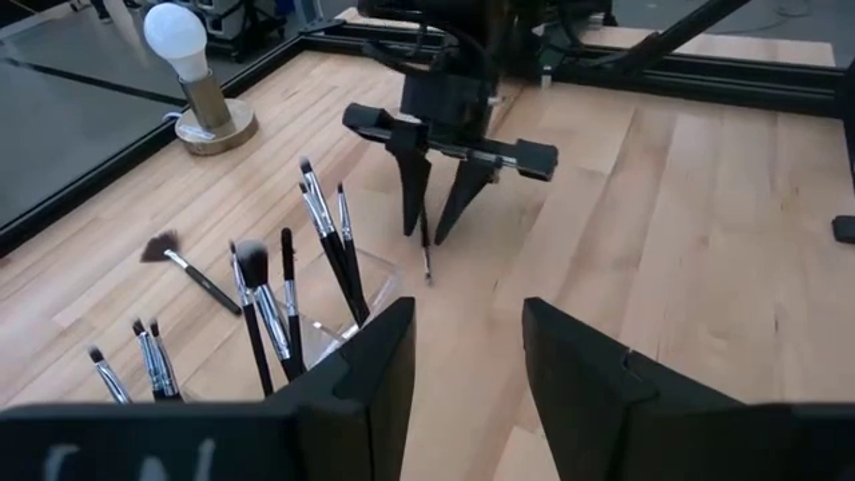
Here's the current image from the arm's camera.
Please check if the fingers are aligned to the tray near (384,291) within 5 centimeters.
no
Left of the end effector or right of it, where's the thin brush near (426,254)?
left
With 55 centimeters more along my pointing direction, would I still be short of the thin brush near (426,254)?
no
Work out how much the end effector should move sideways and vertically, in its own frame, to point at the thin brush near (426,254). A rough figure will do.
left: 1 centimeter; down: 8 centimeters
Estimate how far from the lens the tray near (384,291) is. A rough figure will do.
36 centimeters
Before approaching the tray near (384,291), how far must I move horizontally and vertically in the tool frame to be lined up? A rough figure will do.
left: 5 centimeters, then down: 10 centimeters
